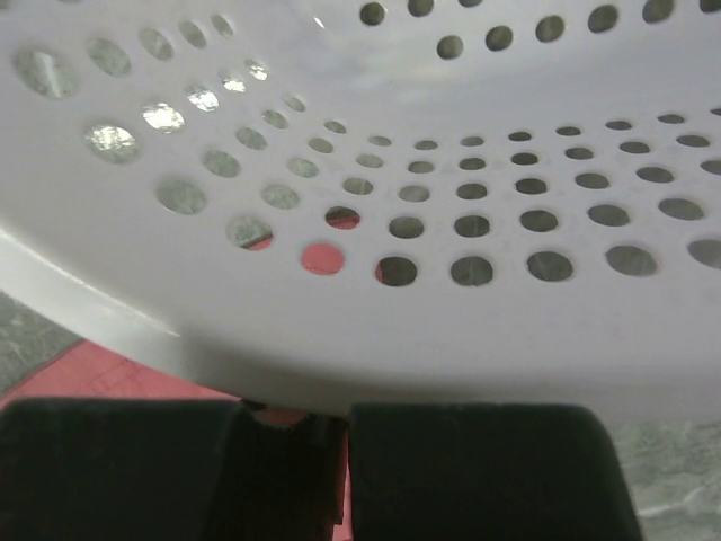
Which has the larger distance to the camera, the point at <340, 34> or the point at <571, 521>? Return JSON.
=> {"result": "point at <340, 34>"}
Work out which of the point at <648, 136> and the point at <185, 237> is closer to the camera. Return JSON.
=> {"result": "point at <185, 237>"}
Tell me the distance from the viewpoint to the point at <498, 80>. Answer in inches. No need to be exact. Return JSON.
=> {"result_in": 5}
ok so the point at <140, 245> and the point at <392, 51>, which one is further away from the camera in this shot
Return JSON.
=> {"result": "point at <392, 51>"}
